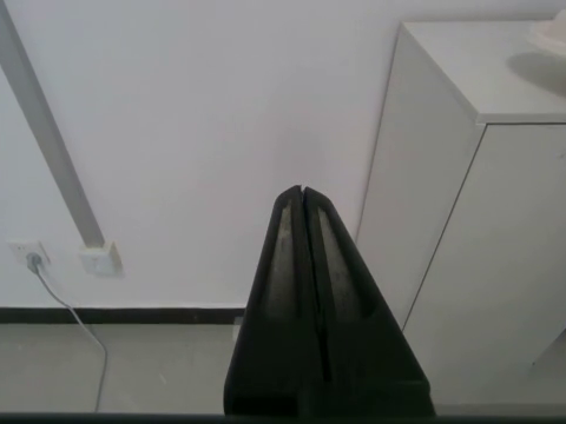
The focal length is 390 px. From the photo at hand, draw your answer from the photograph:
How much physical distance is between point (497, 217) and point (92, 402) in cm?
86.2

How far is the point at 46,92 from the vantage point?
561 mm

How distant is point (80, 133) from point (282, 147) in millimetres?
318

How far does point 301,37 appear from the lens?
522mm

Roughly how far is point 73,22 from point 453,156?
0.489m

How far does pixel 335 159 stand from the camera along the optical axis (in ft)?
2.124

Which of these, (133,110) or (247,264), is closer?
(133,110)

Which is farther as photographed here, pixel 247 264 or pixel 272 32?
pixel 247 264

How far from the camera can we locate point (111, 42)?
0.517 meters

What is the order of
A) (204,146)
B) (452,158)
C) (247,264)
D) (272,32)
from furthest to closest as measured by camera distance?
(247,264)
(204,146)
(272,32)
(452,158)

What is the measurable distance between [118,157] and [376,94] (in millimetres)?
419

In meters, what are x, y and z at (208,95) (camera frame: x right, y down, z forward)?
(-0.110, -0.170, 0.570)

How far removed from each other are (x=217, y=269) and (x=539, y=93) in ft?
2.129

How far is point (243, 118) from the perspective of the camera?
596 mm

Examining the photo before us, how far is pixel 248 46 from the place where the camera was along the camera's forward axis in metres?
0.527

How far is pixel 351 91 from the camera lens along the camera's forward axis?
56.9cm

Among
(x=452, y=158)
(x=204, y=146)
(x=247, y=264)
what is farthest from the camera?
(x=247, y=264)

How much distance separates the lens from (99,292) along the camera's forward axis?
0.877 m

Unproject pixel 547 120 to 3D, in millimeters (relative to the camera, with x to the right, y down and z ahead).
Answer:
(206, -71, 310)

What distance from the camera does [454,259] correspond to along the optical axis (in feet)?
1.375

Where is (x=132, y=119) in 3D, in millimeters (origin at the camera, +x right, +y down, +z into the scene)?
(-230, -142, 591)

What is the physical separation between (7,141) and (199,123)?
1.036 feet

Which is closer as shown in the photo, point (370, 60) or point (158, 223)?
point (370, 60)
